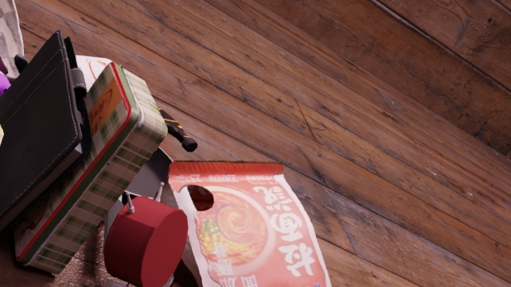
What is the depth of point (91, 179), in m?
0.722
